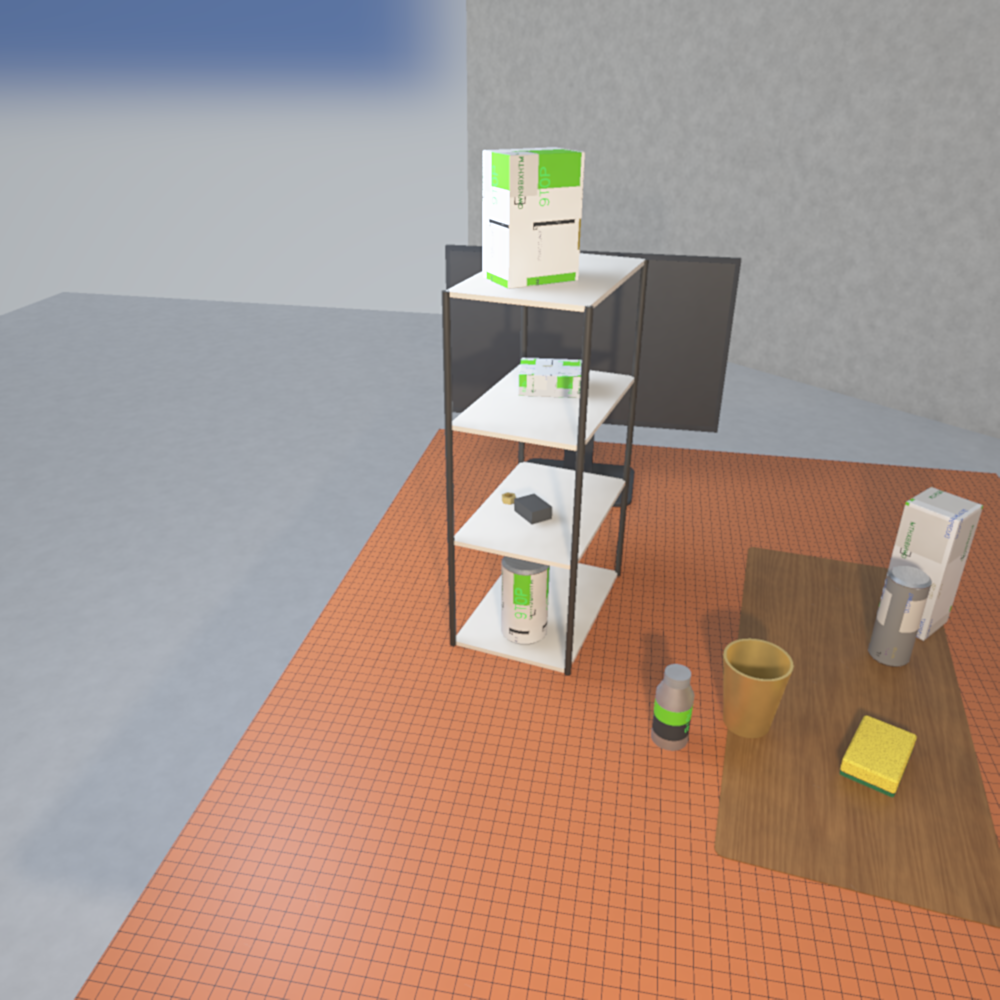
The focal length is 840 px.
The distance from the camera to the bottle at column 673, row 709 is thirty-eight inches.
In the depth comparison of the block at column 533, row 508 and pixel column 941, row 68, the closer one is the block at column 533, row 508.
The bottle at column 673, row 709 and pixel column 528, row 433 sit about fourteen inches from each other.
From the lens, pixel column 923, row 630 is about forty-seven inches away.
The depth of pixel column 145, row 548 is one hundred sixteen inches.
From where the picture was taken, the box at column 936, row 548 is about forty-five inches away.
As for the can at column 524, row 600 and pixel column 439, row 531, the farther away is pixel column 439, row 531.
Between pixel column 440, row 570 and pixel column 528, row 433, the one closer to the camera is pixel column 528, row 433.
